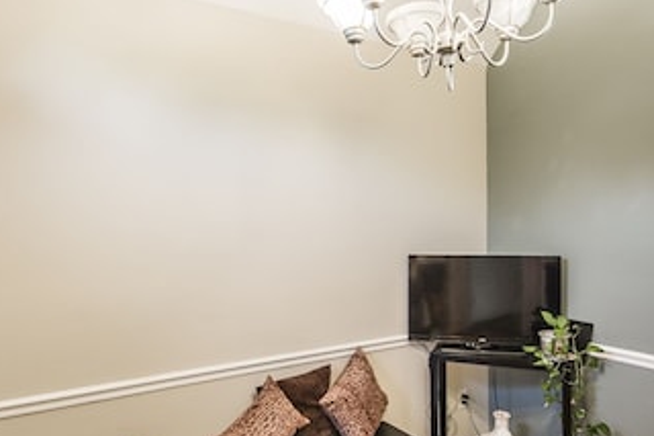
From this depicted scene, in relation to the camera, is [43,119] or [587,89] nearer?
[43,119]

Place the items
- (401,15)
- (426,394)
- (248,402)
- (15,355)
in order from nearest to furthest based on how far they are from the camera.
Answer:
(401,15)
(15,355)
(248,402)
(426,394)

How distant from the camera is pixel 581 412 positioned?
115 inches

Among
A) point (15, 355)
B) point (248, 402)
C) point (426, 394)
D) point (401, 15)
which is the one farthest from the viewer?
point (426, 394)

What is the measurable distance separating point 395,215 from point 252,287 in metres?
1.00

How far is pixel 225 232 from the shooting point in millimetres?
2626

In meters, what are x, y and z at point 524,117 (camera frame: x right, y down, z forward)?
(1.26, -0.63, 3.32)

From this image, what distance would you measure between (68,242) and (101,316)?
0.35 meters

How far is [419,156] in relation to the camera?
329 centimetres

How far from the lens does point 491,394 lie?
136 inches

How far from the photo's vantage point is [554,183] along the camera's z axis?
312 cm

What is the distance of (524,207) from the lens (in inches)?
131

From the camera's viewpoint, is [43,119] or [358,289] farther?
[358,289]

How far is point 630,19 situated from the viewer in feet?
8.96

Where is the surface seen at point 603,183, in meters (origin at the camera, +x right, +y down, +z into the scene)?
(1.54, -0.19, 2.87)

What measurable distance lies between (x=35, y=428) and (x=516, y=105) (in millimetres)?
3134

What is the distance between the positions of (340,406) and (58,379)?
132 cm

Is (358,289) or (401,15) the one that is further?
(358,289)

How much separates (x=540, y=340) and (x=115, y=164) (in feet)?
8.05

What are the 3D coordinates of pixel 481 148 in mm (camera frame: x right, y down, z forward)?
(1060, -470, 3559)

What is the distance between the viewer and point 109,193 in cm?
235

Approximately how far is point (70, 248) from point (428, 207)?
2036mm

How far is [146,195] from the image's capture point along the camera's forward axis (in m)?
2.43
